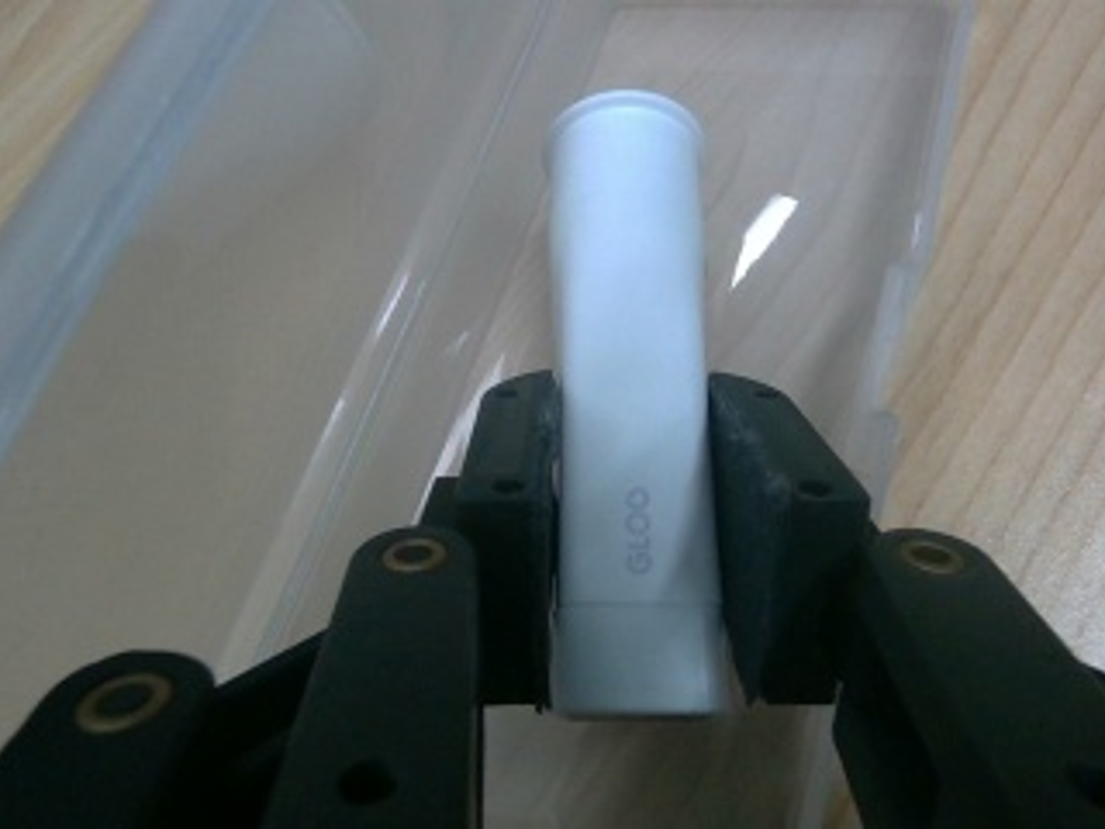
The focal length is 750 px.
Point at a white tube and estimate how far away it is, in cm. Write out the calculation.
Pixel: (623, 347)
Opposite edges: (634, 91), (639, 713)
Apparent size = √((639 − 634)² + (713 − 91)²) = 622 px
Real size ≈ 8.1 cm
Depth = focal length × real size ÷ apparent size = 750 × 8.1 ÷ 622 = 9.8 cm
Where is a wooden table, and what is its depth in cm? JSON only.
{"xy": [1103, 312], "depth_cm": 11.1}
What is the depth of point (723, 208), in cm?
13.5
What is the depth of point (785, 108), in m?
0.14
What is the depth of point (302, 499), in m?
0.13
